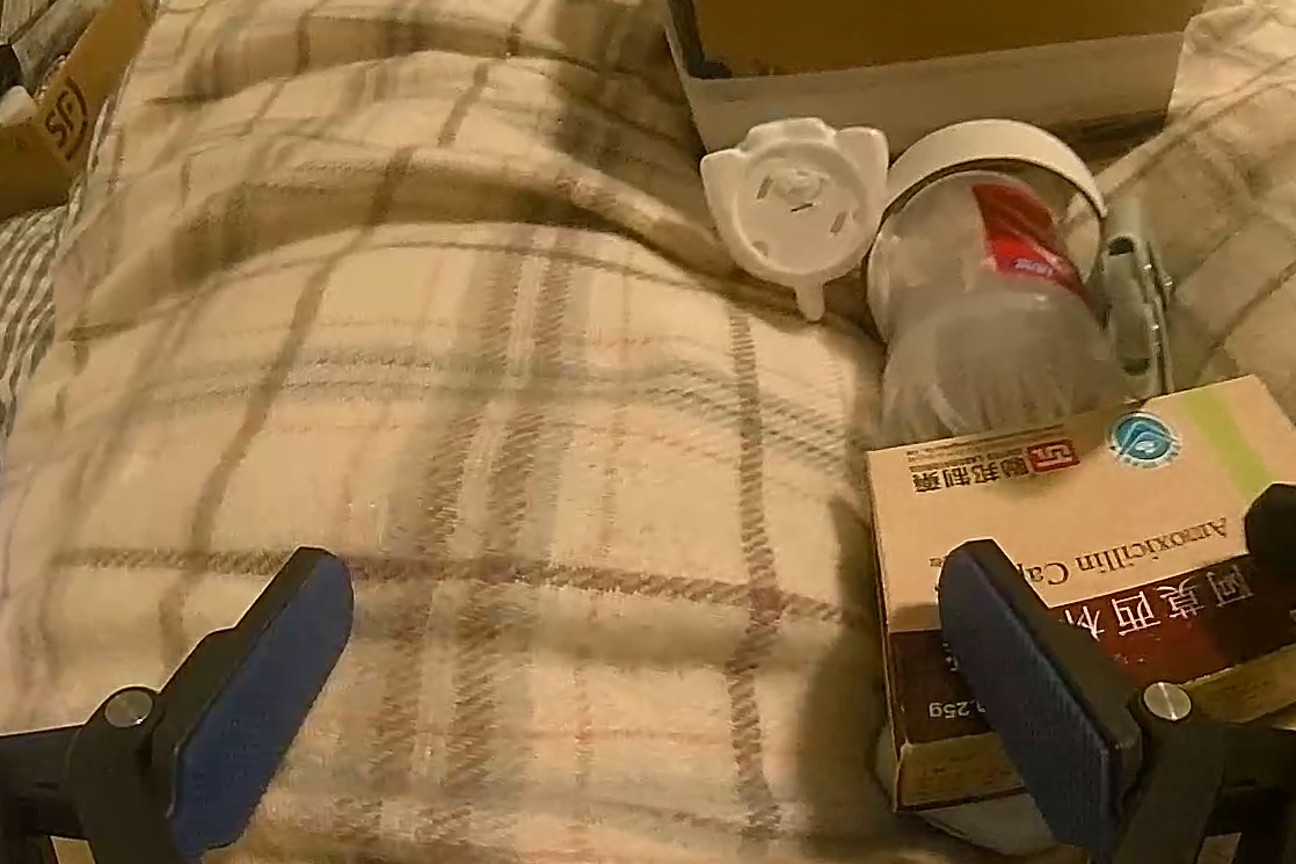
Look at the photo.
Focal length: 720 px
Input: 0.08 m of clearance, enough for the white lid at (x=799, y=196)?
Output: yes
